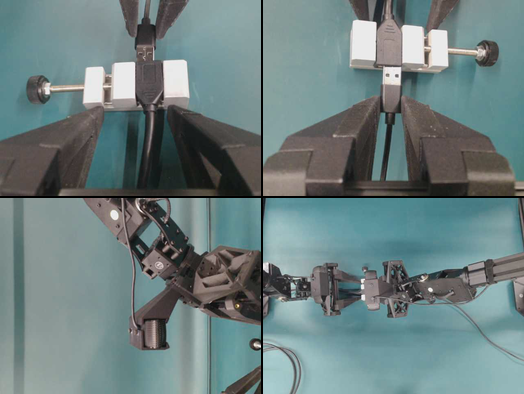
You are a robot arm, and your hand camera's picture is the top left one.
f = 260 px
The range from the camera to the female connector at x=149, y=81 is 144 millimetres.
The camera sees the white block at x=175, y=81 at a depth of 141 millimetres.
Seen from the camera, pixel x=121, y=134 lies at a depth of 156 millimetres.
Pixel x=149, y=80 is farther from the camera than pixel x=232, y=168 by 73 millimetres.
